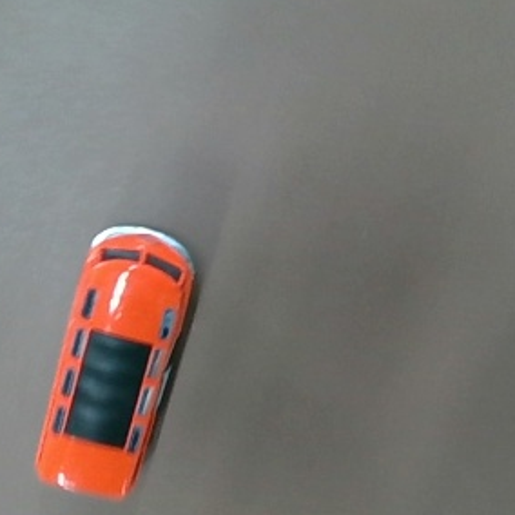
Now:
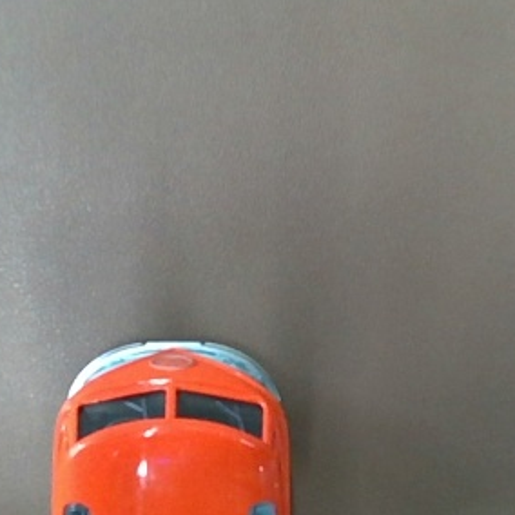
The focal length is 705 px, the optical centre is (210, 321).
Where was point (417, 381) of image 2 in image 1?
[331, 118]
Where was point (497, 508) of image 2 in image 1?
[345, 199]
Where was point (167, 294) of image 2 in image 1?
[224, 21]
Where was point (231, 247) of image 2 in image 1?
[265, 9]
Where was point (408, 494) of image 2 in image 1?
[304, 174]
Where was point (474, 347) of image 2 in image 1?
[365, 111]
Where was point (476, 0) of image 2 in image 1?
out of view
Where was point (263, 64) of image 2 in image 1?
out of view
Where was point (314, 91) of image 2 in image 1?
out of view
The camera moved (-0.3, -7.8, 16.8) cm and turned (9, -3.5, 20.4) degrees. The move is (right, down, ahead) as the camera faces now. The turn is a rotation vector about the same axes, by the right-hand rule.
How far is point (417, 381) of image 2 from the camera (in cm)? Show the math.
Match in image 1: (331, 118)
Lens distortion: small
With the camera's turn undone = (331, 118) rotated by (-9, 3.5, -20.4) degrees = (312, 194)
Disparity in y = 194 - 381 = -187 px
Pixels from centre = 194 - 321 = -127 px
Depth = (focal length * move down - pixels from centre * move ahead) / disparity = (705 * (-7.8) - (-127) * 16.8) / (-187) = (-5499 - (-2133.6)) / (-187) = -3365.4 / (-187) = 18.0 cm
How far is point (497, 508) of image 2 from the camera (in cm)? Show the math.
Match in image 1: (345, 199)
Lens distortion: small
With the camera's turn undone = (345, 199) rotated by (-9, 3.5, -20.4) degrees = (355, 261)
Disparity in y = 261 - 508 = -247 px
Pixels from centre = 261 - 321 = -60 px
Depth = (focal length * move down - pixels from centre * move ahead) / disparity = (705 * (-7.8) - (-60) * 16.8) / (-247) = (-5499 - (-1008)) / (-247) = -4491 / (-247) = 18.2 cm
